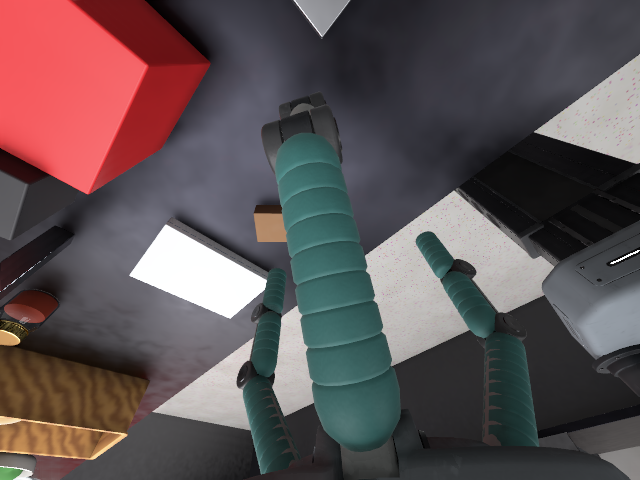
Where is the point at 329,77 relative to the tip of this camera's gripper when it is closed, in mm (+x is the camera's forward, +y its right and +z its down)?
(130, -1, -196)

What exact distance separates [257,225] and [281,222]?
0.134 ft

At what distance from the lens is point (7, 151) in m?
0.20

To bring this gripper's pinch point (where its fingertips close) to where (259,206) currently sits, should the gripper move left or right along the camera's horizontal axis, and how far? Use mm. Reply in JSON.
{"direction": "left", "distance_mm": 116}

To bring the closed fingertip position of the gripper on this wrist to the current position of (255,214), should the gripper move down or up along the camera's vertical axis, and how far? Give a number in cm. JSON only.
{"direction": "up", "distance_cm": 2.8}

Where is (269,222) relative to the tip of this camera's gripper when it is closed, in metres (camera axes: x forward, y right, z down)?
(0.222, -0.098, -0.016)

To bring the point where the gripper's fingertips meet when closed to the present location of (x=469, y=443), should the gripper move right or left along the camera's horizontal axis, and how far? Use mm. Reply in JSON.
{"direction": "right", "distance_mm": 20}

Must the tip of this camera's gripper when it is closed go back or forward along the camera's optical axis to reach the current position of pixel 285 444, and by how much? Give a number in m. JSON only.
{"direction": "back", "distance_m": 0.078}

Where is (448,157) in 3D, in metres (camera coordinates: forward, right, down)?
(0.379, 0.206, -0.132)

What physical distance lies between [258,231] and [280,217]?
0.158ft

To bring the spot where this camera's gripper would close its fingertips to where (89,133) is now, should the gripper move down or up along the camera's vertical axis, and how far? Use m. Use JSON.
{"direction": "up", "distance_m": 0.073}

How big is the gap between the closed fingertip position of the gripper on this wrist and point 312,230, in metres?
0.13

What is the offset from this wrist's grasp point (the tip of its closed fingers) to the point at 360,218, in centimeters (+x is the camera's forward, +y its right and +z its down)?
(26.4, 6.2, -2.6)

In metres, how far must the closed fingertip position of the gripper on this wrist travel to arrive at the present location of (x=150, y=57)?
0.19

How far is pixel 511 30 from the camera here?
28.8 centimetres

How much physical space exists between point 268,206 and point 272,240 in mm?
60

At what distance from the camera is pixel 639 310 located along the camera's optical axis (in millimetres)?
313

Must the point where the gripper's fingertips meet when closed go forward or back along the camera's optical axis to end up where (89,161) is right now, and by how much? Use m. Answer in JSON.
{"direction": "forward", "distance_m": 0.031}

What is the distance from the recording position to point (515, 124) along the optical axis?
35.5 cm

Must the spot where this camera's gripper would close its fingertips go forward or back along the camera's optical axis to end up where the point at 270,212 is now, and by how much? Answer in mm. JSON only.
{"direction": "forward", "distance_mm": 213}
